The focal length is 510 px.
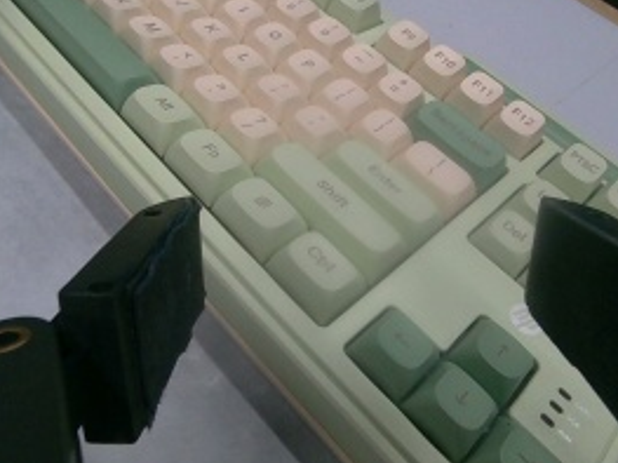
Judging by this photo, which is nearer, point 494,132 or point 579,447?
point 579,447

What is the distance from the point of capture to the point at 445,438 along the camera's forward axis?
0.118 meters

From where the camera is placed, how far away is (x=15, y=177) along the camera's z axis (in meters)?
0.163

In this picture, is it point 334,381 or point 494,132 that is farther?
point 494,132

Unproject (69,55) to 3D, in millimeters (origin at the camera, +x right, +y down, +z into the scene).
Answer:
(-80, -59, 171)

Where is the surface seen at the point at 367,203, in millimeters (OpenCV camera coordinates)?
(18, -9, 154)

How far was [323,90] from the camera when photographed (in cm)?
18.1

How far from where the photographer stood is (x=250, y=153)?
156 millimetres

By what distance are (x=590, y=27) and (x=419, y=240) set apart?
30.0 centimetres

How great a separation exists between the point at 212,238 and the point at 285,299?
0.027 m

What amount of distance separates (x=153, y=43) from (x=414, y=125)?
94mm

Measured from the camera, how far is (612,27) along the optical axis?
359mm

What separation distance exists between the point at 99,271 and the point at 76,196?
4.12 inches

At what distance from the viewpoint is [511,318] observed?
0.472 ft

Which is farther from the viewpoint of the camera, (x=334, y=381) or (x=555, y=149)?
(x=555, y=149)

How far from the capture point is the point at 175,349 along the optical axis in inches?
3.35

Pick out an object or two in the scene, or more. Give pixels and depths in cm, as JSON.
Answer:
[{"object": "keyboard", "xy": [299, 158], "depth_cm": 15.5}]

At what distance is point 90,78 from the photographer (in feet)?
0.546
